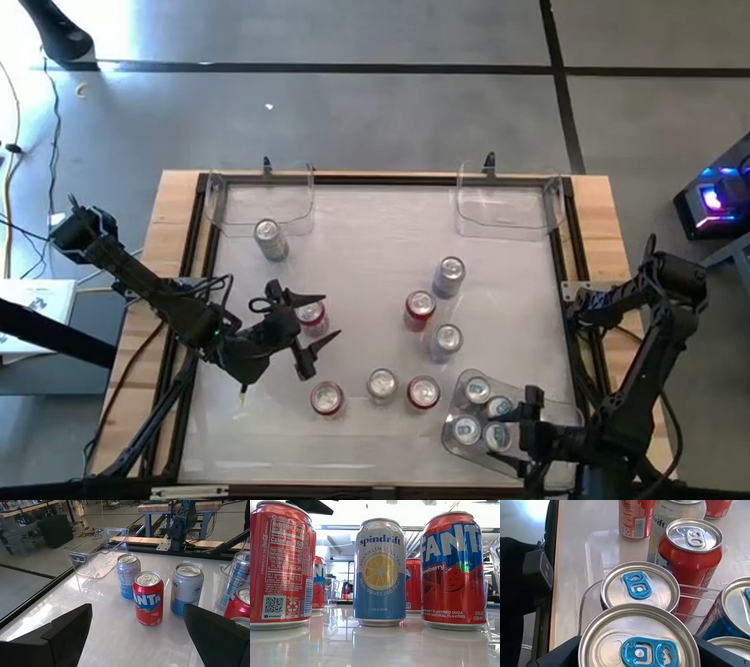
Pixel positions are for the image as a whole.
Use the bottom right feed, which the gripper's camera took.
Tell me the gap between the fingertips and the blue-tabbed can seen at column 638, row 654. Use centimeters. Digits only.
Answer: 2.6
